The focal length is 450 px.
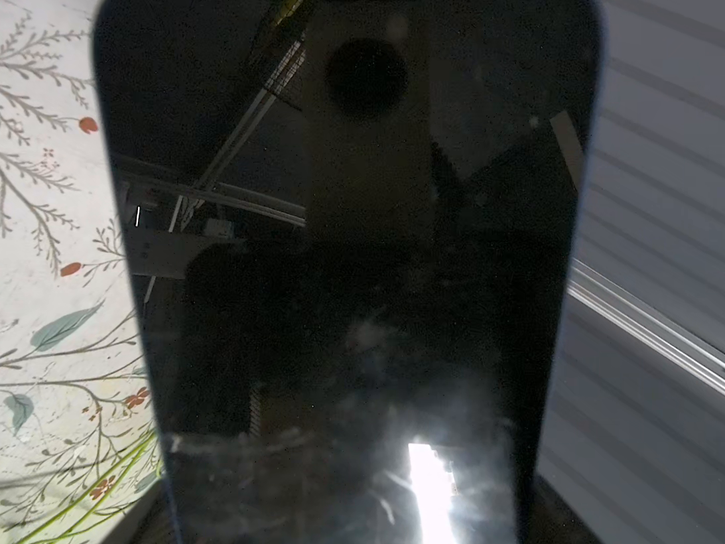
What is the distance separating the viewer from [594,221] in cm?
58.6

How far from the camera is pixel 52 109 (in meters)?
0.142

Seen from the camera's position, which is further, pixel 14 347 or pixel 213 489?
pixel 14 347

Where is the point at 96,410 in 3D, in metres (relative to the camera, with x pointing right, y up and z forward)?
(-0.150, -0.072, 0.248)

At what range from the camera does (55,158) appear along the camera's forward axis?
0.498 feet

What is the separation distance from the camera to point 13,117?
0.439 ft

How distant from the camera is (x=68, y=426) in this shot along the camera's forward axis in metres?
0.237

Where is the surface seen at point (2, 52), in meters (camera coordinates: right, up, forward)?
(-0.105, 0.060, 0.122)

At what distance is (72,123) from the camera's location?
0.150 metres

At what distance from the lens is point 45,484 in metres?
0.249

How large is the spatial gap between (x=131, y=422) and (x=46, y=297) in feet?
0.424

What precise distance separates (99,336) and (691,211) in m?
0.533

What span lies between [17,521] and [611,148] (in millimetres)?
562

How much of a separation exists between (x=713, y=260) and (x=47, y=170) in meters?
0.602

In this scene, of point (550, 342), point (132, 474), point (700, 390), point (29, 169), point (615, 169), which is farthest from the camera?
point (700, 390)

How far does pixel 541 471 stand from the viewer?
0.643 m

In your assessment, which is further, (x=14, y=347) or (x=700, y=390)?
(x=700, y=390)

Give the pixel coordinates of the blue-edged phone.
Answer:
(341, 296)
